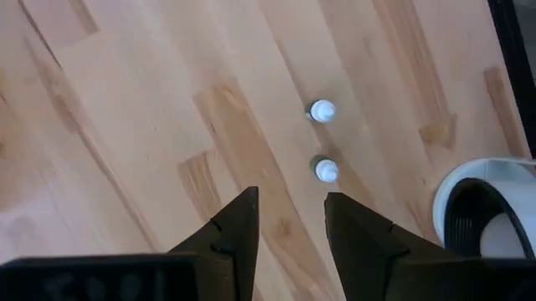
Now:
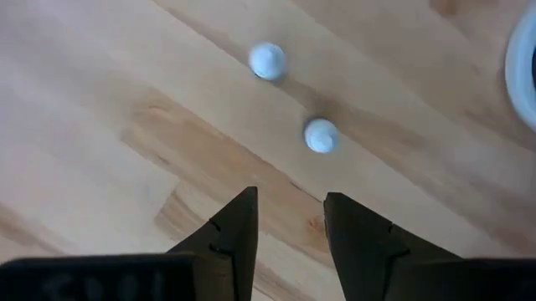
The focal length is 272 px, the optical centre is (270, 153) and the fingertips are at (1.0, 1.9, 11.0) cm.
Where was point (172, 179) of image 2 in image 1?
[209, 143]
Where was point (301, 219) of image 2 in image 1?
[276, 217]
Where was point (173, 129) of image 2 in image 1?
[232, 111]
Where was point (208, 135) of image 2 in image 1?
[251, 129]
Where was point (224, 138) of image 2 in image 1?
[261, 136]
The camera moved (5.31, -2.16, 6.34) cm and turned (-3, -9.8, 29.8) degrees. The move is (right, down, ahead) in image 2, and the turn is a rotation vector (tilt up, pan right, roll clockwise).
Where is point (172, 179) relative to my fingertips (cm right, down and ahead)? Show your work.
In image 1: (209, 143)
Lens distortion: small
With the camera's turn undone = (209, 143) rotated by (3, 9.8, -29.8) degrees = (254, 149)
Disparity in x = 254 - 172 = 82 px
Pixels from centre = 254 - 270 = -16 px
Depth = (focal length * move right - pixels from centre * move ahead) / disparity = (272 * 5.31 - (-16) * 6.34) / 82 = (1444.32 - (-101.44)) / 82 = 1545.76 / 82 = 18.9 cm
Right of the camera = (x - centre x) * depth / focal length = (172 - 270) * 18.9 / 272 = -6.8 cm
Down from the camera = (y - centre y) * depth / focal length = (179 - 153) * 18.9 / 272 = 1.8 cm
Offset = (right, down, depth) - fingertips = (-6.8, 1.8, 18.9) - (1.0, 1.9, 11.0) = (-7.8, -0.1, 7.9) cm
Between the fingers? no
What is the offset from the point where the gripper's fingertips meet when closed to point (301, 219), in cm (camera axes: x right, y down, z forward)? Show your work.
In image 1: (276, 217)
Lens distortion: small
With the camera's turn undone = (276, 217) rotated by (3, 9.8, -29.8) degrees = (349, 181)
Disparity in x = 349 - 301 = 48 px
Pixels from centre = 349 - 270 = 79 px
Depth = (focal length * move right - pixels from centre * move ahead) / disparity = (272 * 5.31 - 79 * 6.34) / 48 = (1444.32 - 500.86) / 48 = 943.46 / 48 = 19.7 cm
Right of the camera = (x - centre x) * depth / focal length = (301 - 270) * 19.7 / 272 = 2.2 cm
Down from the camera = (y - centre y) * depth / focal length = (219 - 153) * 19.7 / 272 = 4.8 cm
Offset = (right, down, depth) - fingertips = (2.2, 4.8, 19.7) - (1.0, 1.9, 11.0) = (1.2, 2.9, 8.7) cm
Between the fingers? no
